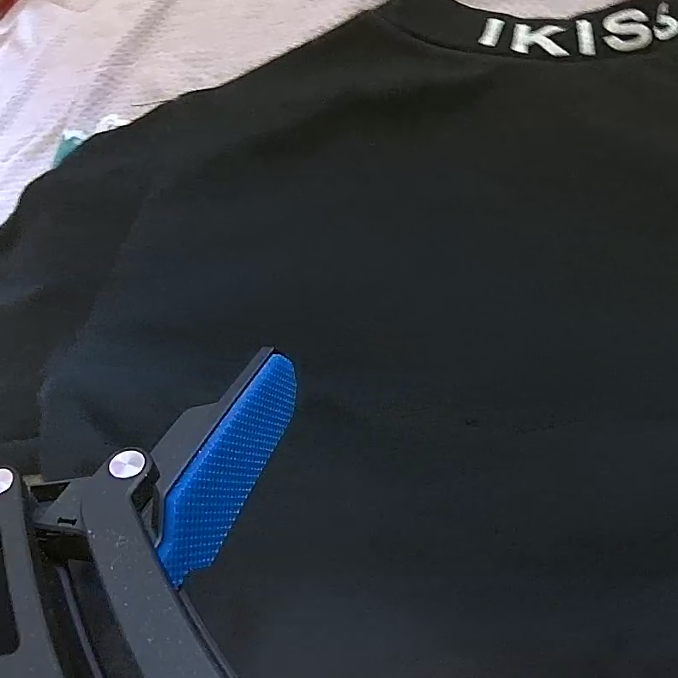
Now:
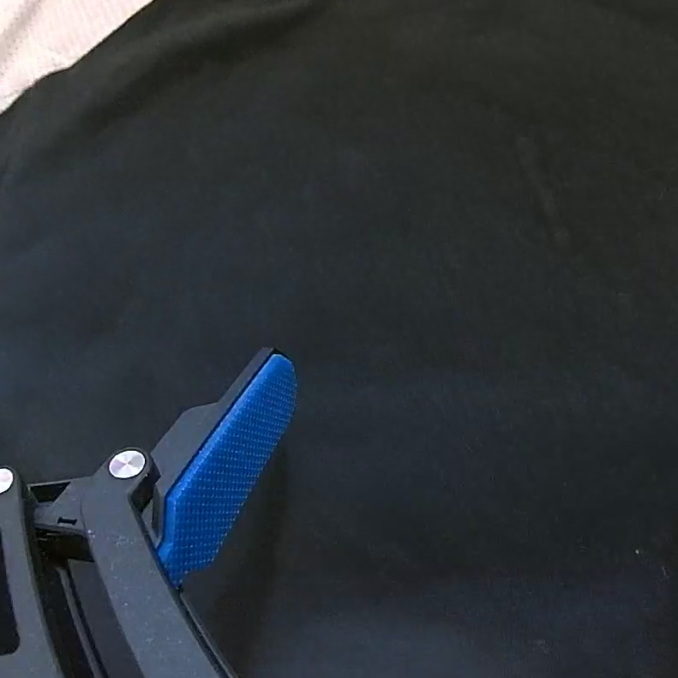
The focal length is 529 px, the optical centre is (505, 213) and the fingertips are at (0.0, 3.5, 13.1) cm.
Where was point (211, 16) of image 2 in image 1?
[386, 68]
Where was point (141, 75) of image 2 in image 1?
[315, 114]
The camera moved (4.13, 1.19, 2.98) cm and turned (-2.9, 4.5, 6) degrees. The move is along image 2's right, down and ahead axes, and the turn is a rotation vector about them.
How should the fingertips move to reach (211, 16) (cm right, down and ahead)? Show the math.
In image 1: (386, 68)
Lens distortion: too large to triangulate
Depth: about 17.2 cm
Right of the camera: about -11.4 cm
Down from the camera: about -7.6 cm
Offset = (right, down, depth) - fingertips = (-11.4, -7.6, 17.2) - (0.0, 3.5, 13.1) = (-11.4, -11.1, 4.1) cm
Between the fingers? no
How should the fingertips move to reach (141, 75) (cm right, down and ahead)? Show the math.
In image 1: (315, 114)
Lens distortion: too large to triangulate
Depth: about 16.2 cm
Right of the camera: about -13.9 cm
Down from the camera: about -5.3 cm
Offset = (right, down, depth) - fingertips = (-13.9, -5.3, 16.2) - (0.0, 3.5, 13.1) = (-13.9, -8.8, 3.1) cm
Between the fingers? no
